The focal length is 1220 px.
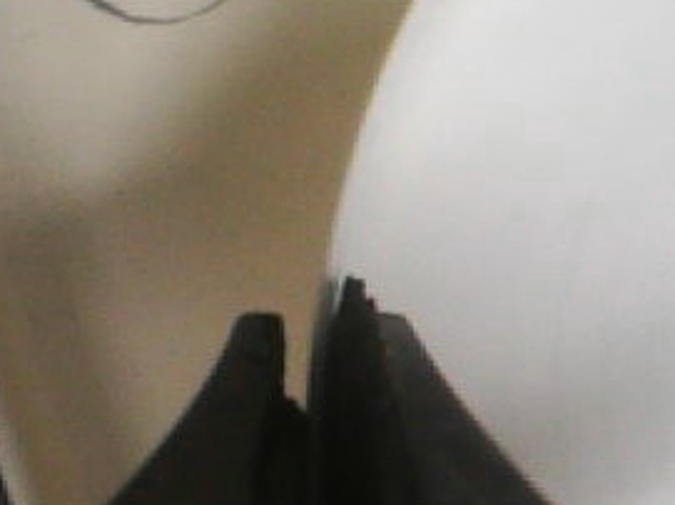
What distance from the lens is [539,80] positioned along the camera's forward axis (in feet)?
0.547

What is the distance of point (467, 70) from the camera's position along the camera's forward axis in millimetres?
163

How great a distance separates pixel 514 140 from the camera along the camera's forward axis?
16.7 cm

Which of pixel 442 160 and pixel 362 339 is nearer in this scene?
pixel 362 339

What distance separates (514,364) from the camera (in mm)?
173

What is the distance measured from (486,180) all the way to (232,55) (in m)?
0.039

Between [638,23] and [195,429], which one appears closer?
[195,429]

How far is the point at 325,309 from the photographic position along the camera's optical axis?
0.507 ft

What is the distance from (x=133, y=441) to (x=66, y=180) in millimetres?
35

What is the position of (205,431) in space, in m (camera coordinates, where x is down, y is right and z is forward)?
(0.014, -0.011, 0.100)

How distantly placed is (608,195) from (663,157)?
10 mm

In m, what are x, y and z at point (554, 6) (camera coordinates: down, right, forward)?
(-0.034, 0.030, 0.165)

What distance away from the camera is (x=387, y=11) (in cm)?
17.1

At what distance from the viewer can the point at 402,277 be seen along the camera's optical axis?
0.164 m

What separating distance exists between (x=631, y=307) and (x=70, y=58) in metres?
0.087

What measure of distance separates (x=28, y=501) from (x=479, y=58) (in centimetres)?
8.1

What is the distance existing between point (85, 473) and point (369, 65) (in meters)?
0.066

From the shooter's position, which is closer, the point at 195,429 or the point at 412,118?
the point at 195,429

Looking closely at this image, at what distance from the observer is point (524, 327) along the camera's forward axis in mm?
173

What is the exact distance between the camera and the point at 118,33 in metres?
0.160

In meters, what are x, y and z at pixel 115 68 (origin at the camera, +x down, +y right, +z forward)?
(-0.024, -0.029, 0.160)

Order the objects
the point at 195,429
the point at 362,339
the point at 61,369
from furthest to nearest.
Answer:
the point at 61,369 → the point at 362,339 → the point at 195,429

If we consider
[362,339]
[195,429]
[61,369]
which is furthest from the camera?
[61,369]
